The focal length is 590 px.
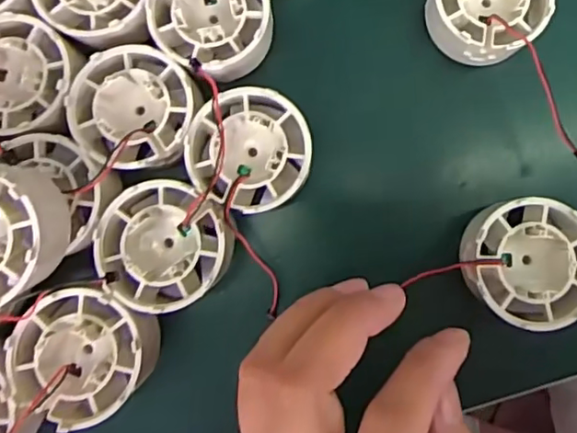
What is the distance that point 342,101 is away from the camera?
0.996 ft

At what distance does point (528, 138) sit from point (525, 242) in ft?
0.237

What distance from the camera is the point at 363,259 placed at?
305mm

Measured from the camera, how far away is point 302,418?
17.6cm

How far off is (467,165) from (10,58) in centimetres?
22.9

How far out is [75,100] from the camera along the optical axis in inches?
9.98

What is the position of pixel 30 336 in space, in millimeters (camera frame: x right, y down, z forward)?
(-103, 46, 261)

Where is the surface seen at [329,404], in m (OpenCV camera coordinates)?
(0.013, 0.051, 0.178)

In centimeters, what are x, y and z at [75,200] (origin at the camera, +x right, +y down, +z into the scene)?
(-8.8, -0.9, 25.6)

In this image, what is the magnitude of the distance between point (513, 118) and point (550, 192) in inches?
1.68

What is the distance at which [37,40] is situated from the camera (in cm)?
25.8

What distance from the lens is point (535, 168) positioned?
29.8 centimetres

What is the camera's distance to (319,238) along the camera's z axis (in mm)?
304

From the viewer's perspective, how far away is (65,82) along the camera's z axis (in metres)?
0.254

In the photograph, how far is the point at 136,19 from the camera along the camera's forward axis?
0.827 feet
